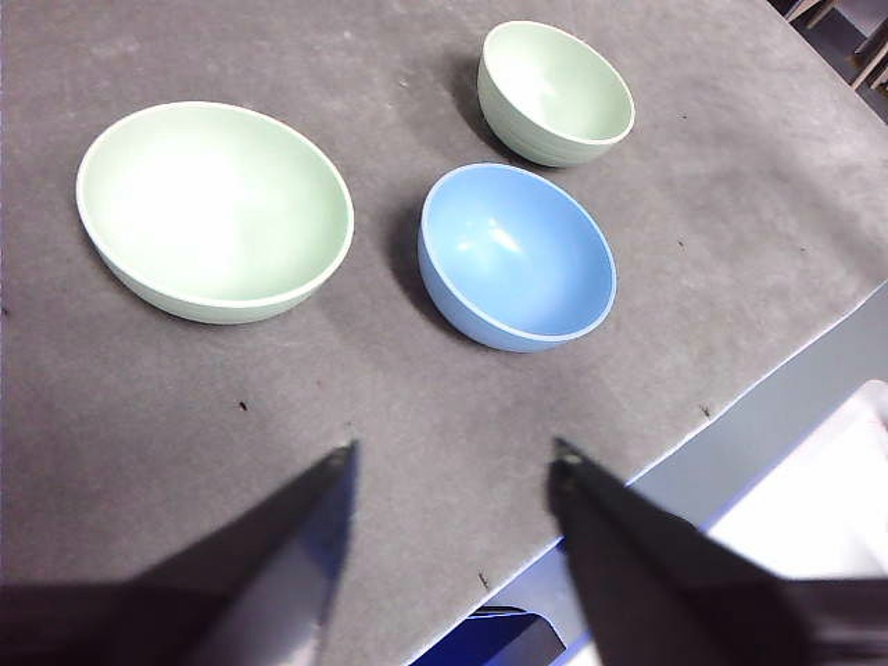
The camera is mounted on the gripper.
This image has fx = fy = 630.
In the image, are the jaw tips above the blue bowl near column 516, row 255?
no
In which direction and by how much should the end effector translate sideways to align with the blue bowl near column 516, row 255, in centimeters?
right 4.6 cm
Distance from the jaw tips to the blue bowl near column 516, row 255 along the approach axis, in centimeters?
33.4 cm
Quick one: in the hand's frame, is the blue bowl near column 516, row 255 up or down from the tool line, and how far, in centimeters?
down 3.5 cm
